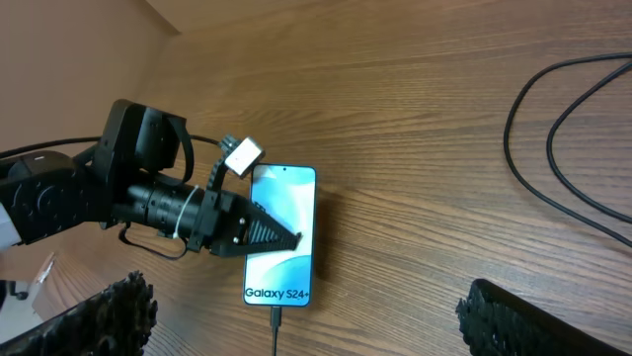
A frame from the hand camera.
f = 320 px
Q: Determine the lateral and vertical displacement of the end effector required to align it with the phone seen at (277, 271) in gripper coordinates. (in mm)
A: 40 millimeters to the left, 171 millimeters down
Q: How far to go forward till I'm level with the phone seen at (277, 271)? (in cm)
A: 20.6 centimeters
